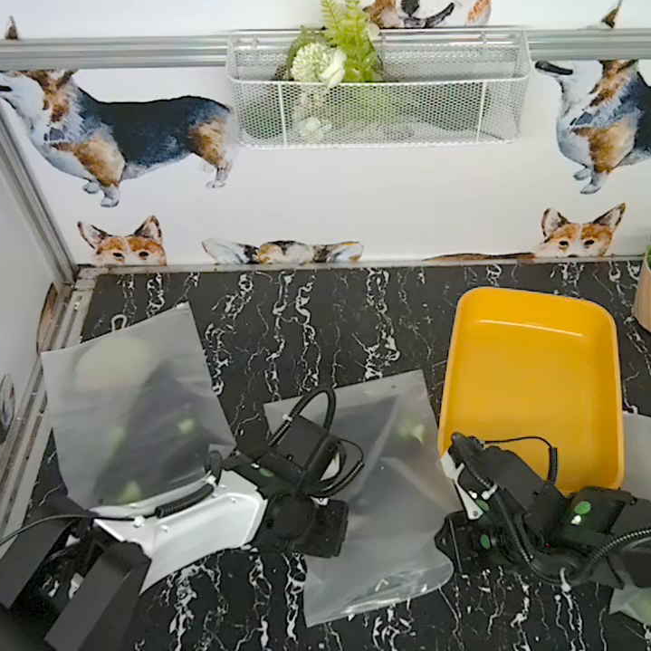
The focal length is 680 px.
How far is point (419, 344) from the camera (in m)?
1.14
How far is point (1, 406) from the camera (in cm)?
105.1
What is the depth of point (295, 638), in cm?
83.4
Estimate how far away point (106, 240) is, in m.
1.23
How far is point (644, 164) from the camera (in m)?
1.13
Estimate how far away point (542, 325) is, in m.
1.14
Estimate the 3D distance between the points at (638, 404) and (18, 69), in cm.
104.6
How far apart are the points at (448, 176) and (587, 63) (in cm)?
27.0
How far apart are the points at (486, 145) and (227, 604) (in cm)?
69.9
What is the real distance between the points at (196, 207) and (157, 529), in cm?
78.0
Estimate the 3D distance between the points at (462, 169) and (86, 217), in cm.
65.8
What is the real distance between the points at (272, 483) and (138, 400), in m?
0.45
